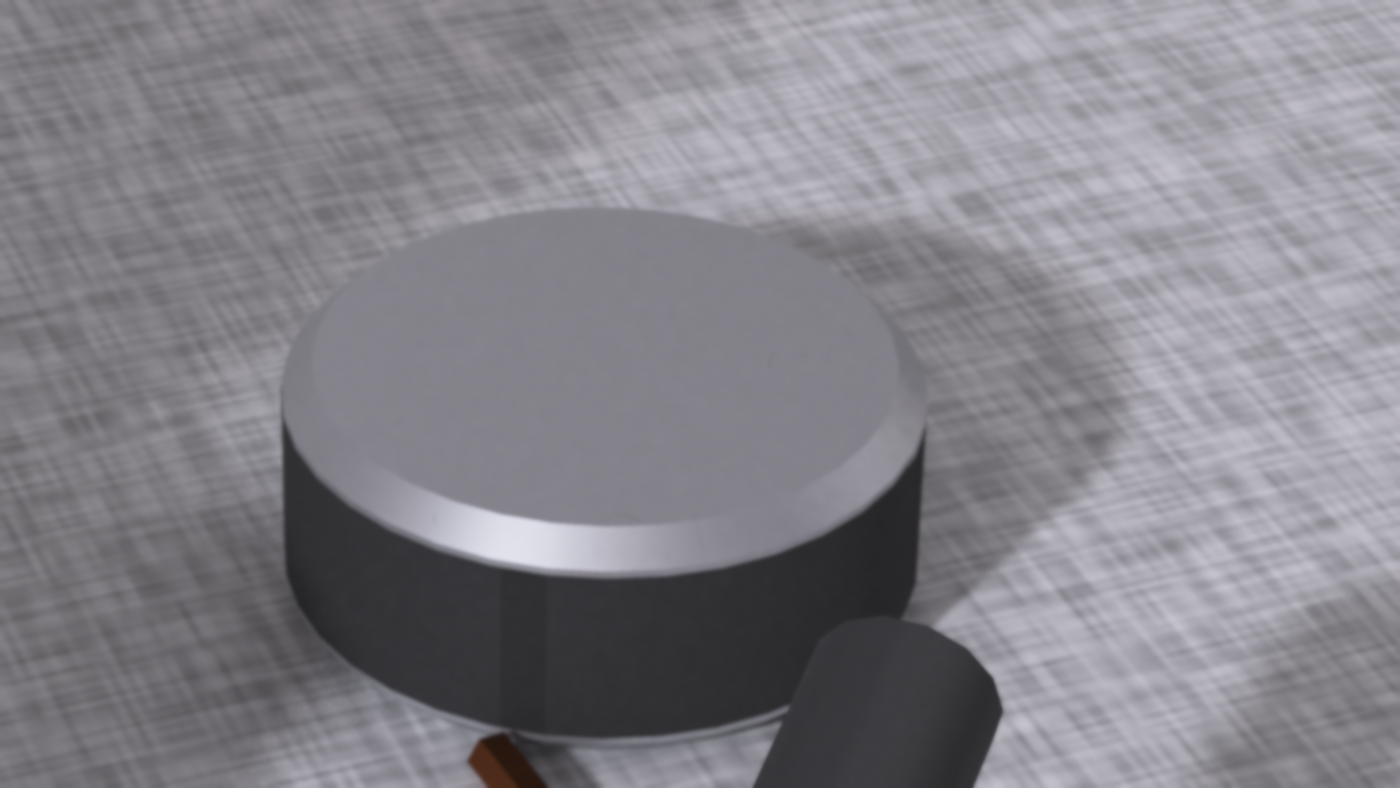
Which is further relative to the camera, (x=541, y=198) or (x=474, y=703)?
(x=541, y=198)

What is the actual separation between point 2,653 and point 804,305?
0.116m

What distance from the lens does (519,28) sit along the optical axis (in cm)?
79.3

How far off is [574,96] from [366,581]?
0.534ft

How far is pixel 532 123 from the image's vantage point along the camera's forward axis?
76.8 cm

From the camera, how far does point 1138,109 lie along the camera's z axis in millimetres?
777

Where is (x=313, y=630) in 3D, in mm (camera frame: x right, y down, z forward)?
(-51, 31, 648)

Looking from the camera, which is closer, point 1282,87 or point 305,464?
point 305,464

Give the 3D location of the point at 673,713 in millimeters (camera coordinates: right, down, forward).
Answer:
(-3, 41, 628)

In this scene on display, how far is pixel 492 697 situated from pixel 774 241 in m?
0.083

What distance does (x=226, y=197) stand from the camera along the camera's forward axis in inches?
29.40

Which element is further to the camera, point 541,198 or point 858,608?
point 541,198

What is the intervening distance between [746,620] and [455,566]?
37 mm

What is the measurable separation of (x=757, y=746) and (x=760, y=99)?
0.167m

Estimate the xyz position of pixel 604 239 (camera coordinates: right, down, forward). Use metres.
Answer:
(-0.013, -0.021, 0.673)

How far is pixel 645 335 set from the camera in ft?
2.142

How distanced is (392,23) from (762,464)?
188mm

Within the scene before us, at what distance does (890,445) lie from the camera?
2.088 feet

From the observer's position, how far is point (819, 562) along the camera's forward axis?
2.055 feet

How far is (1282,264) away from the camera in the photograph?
740 mm

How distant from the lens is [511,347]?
650mm
